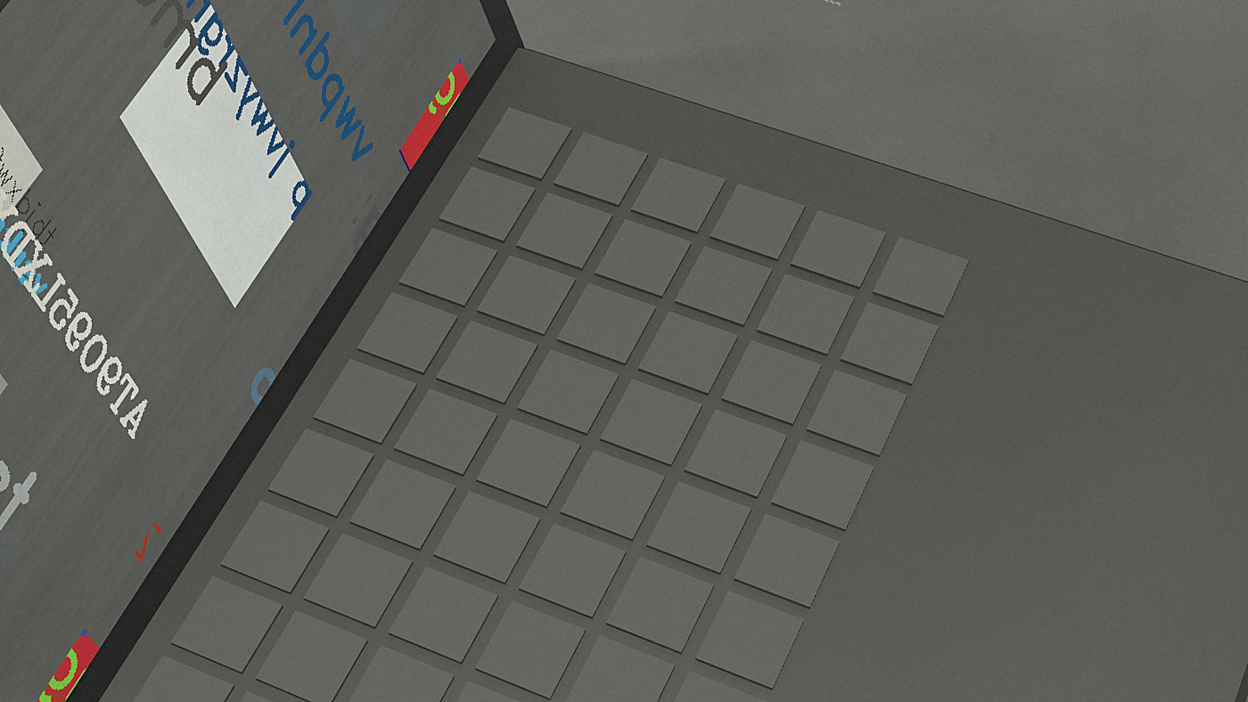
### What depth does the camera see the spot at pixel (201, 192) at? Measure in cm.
~42.5 cm

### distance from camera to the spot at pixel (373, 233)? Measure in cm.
~47.9 cm

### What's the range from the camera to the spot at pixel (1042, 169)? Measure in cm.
~50.7 cm

